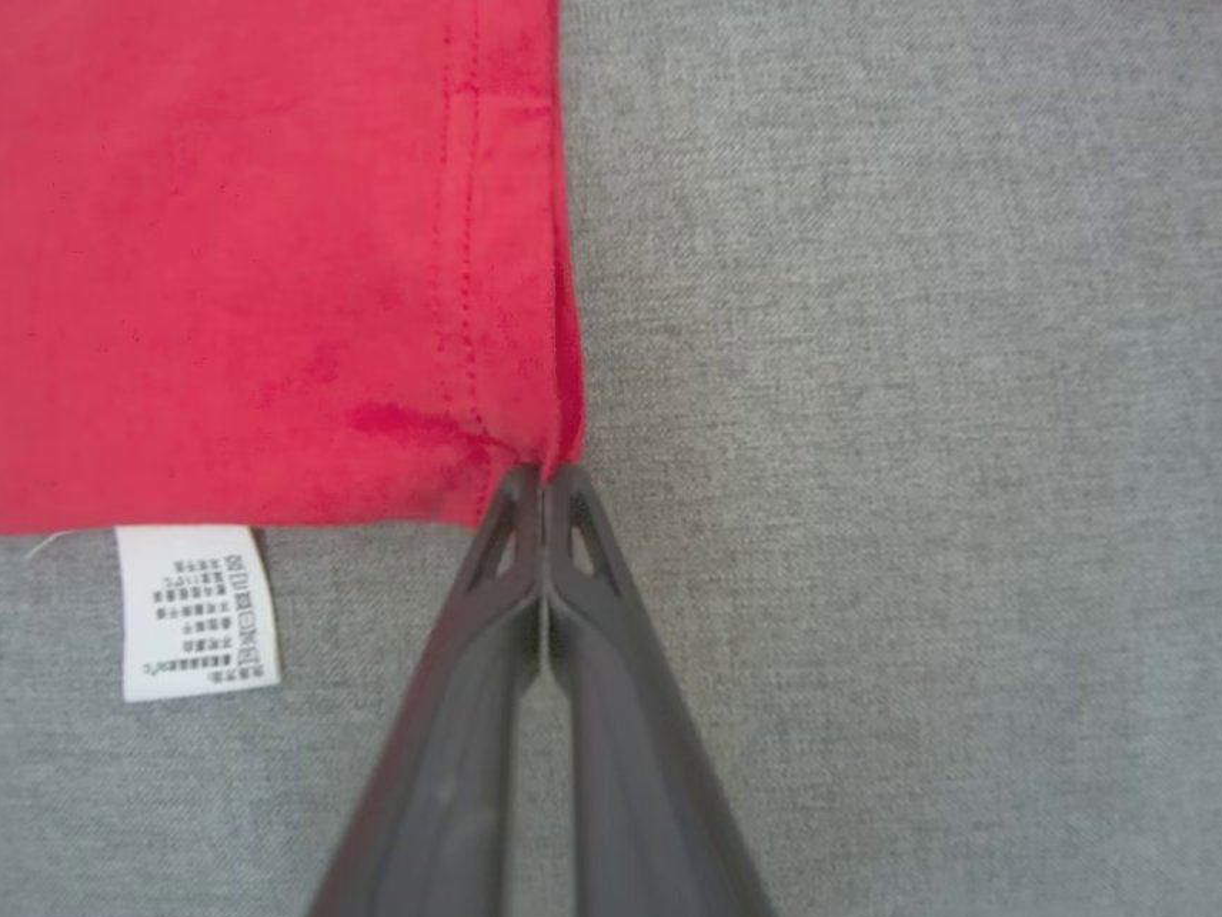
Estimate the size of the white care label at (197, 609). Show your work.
True span ≈ 2.6 cm
Endpoints: (194, 526), (202, 693)
Span in the image = sqrt((202 - 194)^2 + (693 - 526)^2) = 167 px
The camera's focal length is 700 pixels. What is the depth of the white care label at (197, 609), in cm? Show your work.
Depth = focal length * true span / span in the image = 700 * 2.6 / 167 = 10.9 cm
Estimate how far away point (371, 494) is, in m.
0.108
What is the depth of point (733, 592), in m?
0.107
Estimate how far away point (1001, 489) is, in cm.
10.8
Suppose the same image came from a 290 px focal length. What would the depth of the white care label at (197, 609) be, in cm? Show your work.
Depth = focal length * true span / span in the image = 290 * 2.6 / 167 = 4.5 cm
